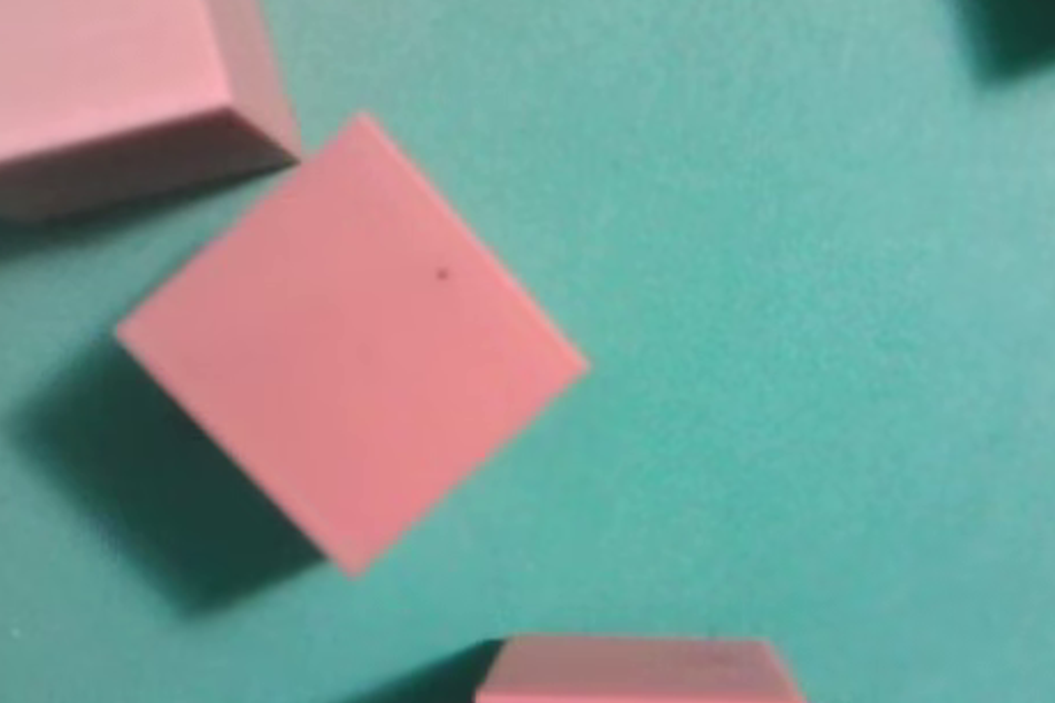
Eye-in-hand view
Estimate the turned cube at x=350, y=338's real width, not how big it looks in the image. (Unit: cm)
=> 3.0 centimetres
